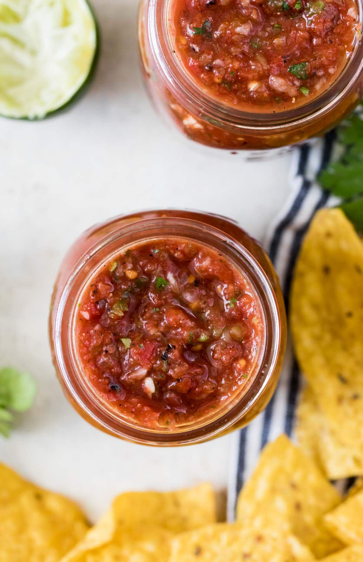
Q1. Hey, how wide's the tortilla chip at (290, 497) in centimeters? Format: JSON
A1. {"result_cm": 4.6}

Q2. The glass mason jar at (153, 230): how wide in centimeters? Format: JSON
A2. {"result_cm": 7.9}

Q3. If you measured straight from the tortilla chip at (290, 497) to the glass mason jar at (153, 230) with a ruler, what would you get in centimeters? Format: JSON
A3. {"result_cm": 12.5}

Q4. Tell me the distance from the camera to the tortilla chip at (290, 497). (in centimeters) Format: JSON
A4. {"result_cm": 32.3}

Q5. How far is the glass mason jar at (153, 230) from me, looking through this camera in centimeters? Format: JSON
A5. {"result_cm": 26.8}

